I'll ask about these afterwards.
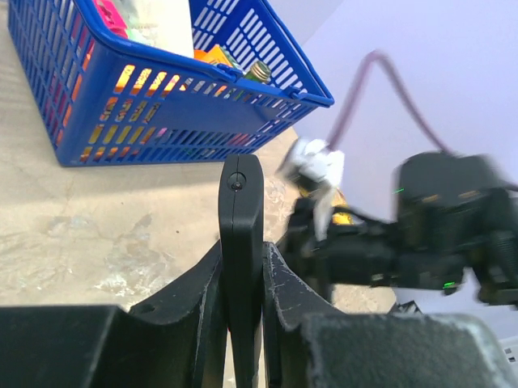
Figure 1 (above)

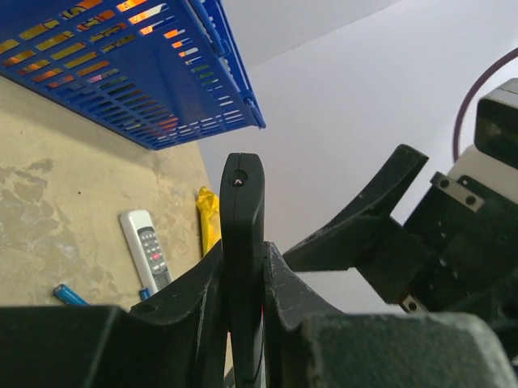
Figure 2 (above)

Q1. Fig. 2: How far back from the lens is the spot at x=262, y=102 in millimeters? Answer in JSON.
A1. {"result_mm": 906}

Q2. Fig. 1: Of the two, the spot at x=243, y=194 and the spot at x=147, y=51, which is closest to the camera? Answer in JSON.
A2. {"result": "spot at x=243, y=194"}

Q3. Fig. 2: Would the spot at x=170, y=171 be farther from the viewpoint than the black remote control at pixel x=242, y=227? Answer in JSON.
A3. {"result": true}

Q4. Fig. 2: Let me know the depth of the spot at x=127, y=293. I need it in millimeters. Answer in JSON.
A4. {"result_mm": 368}

